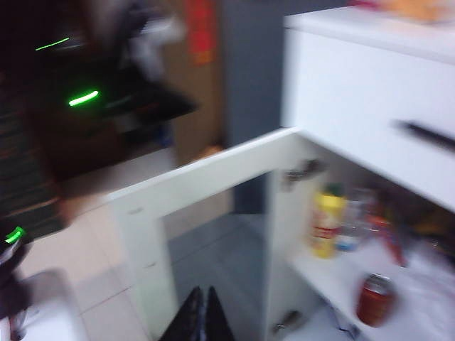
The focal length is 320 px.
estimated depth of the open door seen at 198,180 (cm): 55.1
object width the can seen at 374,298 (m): 0.072
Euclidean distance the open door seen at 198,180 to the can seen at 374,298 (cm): 44.8
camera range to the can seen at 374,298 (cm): 67.3
